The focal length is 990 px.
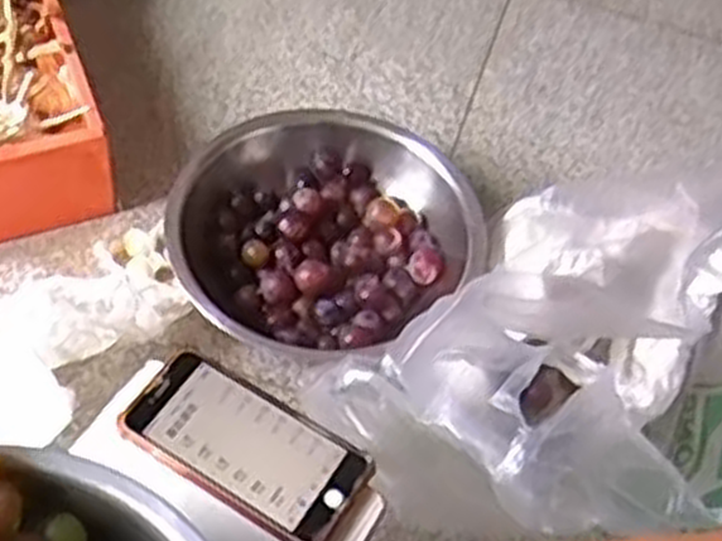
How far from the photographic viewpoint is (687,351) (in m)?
0.743

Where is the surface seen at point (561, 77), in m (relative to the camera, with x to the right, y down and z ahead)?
(0.221, -0.215, 1.099)

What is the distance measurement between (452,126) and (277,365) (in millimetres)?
348

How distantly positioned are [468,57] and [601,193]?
1.169 ft

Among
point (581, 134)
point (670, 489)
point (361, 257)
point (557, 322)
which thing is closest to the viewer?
point (670, 489)

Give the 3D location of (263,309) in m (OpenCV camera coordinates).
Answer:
(-0.084, 0.033, 0.842)

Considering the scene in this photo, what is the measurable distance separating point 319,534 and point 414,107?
592 mm

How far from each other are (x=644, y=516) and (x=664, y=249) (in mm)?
268

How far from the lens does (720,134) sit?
3.492ft

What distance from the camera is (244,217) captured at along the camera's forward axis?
0.887 m

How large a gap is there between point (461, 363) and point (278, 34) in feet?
1.920

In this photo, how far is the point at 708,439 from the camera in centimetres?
74.5

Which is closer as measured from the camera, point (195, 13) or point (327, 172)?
point (327, 172)

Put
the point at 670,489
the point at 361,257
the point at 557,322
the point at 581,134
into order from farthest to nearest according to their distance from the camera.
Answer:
the point at 581,134 > the point at 361,257 > the point at 557,322 > the point at 670,489

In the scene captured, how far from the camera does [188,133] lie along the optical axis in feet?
3.238

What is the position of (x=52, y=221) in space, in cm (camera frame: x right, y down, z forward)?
(-27.7, -4.4, 87.7)

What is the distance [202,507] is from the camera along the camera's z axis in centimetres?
55.1

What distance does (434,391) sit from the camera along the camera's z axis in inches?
24.13

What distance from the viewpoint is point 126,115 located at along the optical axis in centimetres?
98.9

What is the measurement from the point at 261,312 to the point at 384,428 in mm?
206

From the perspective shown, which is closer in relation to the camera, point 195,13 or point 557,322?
point 557,322

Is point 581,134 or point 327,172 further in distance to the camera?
point 581,134

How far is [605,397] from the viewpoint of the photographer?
0.617 m
